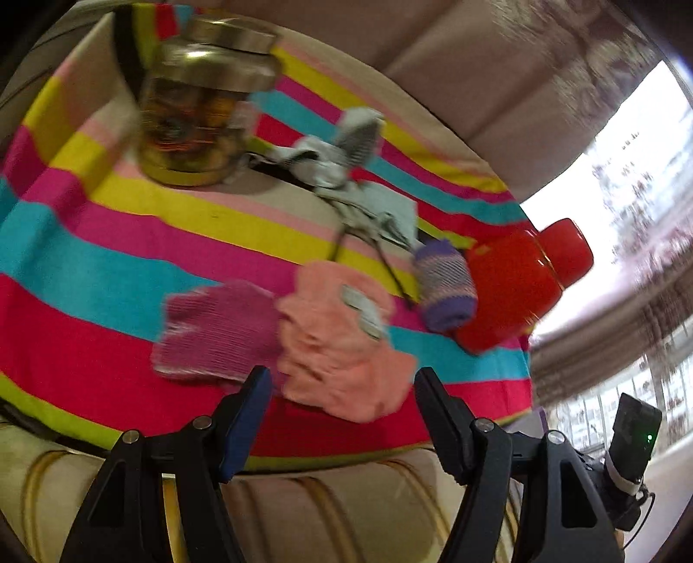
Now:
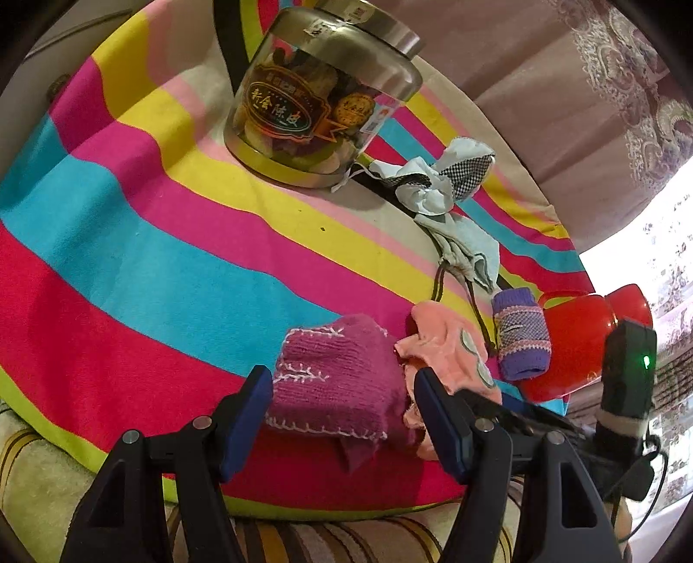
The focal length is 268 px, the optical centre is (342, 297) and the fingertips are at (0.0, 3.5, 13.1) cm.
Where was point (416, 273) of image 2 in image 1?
[310, 240]
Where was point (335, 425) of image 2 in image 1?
[205, 367]
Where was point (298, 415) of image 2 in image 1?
[176, 361]
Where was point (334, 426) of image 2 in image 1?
[204, 368]
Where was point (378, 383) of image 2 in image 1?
[247, 333]
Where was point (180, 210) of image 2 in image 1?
[98, 224]
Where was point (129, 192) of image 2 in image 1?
[61, 219]
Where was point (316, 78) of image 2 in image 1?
[183, 97]
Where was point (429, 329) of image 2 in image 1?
[307, 288]
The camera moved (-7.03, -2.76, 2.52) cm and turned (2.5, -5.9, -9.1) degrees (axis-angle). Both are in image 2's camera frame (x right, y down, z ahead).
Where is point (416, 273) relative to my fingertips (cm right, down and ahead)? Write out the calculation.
Match in image 1: (310, 240)
Lens distortion: small
Without the rotation = (310, 240) rotated by (-2.5, 5.9, 9.1) degrees = (346, 250)
Disparity in x = 346 − 416 = -70 px
Pixels from centre = 346 − 342 = 4 px
Depth = (focal length × move right − pixels from centre × move ahead) ÷ disparity = (268 × (-7.03) − 4 × 2.52) ÷ (-70) = (-1884.04 − 10.08) ÷ (-70) = -1894.12 ÷ (-70) = 27.1 cm
Right of the camera ≈ 7.6 cm
Down from the camera ≈ -2.5 cm
From the fingertips = (right, down, depth) − fingertips = (7.6, -2.5, 27.1) − (0.0, 3.5, 13.1) = (7.6, -6.0, 14.0) cm
Is that point where the fingertips would close? no
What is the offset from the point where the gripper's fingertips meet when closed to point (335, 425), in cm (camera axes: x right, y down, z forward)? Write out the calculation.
Match in image 1: (205, 367)
Lens distortion: too large to triangulate
Depth ≈ 12.3 cm
Right of the camera ≈ -0.4 cm
Down from the camera ≈ 6.4 cm
From the fingertips = (right, down, depth) − fingertips = (-0.4, 6.4, 12.3) − (0.0, 3.5, 13.1) = (-0.4, 2.9, -0.8) cm
Is that point where the fingertips would close? no
